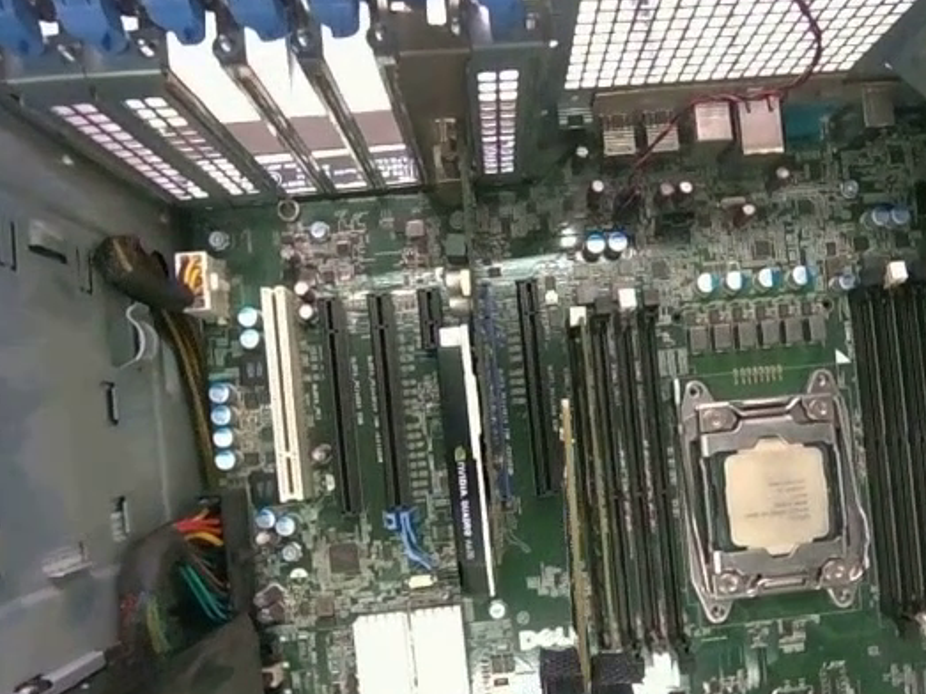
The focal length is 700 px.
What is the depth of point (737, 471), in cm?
29.3
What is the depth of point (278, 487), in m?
0.284
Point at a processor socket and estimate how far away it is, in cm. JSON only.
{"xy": [776, 521], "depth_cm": 29.3}
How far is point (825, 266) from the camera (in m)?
0.304
